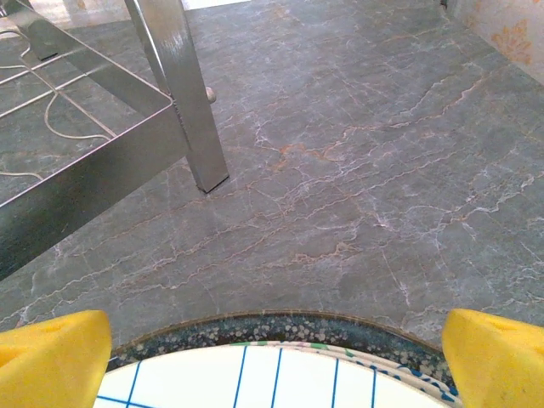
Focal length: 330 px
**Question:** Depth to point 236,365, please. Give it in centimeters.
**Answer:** 12.4 cm

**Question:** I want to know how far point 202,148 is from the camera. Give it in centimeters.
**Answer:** 17.8 cm

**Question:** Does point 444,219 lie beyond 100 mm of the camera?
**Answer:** yes

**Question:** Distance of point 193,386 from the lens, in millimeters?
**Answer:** 121 mm

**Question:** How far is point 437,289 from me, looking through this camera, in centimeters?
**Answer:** 16.1 cm

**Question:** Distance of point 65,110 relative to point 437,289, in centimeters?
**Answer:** 29.7 cm

